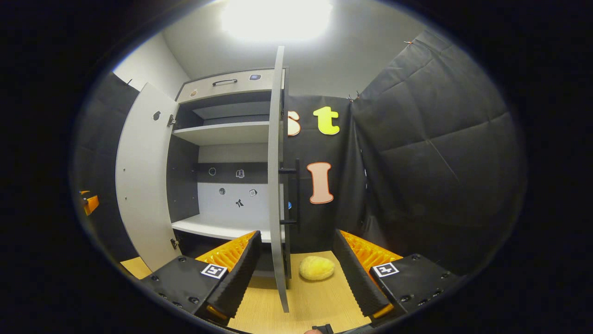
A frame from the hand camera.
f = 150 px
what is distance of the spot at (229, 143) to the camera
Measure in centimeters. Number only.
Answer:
64
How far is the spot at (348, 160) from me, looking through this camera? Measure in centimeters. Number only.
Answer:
108
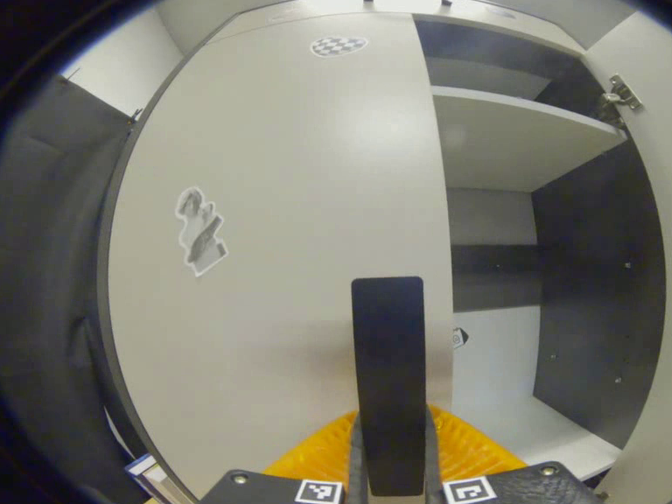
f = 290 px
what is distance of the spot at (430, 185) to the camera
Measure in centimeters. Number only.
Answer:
17
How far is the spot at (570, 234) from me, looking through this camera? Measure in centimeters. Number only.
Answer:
32
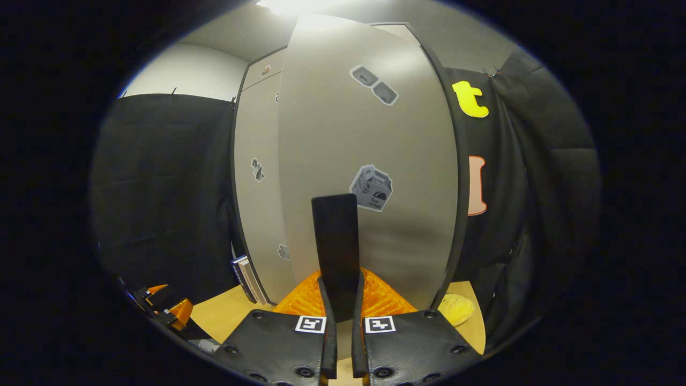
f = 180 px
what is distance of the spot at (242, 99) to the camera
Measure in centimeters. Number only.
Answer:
36
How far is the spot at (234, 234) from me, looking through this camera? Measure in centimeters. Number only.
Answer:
111
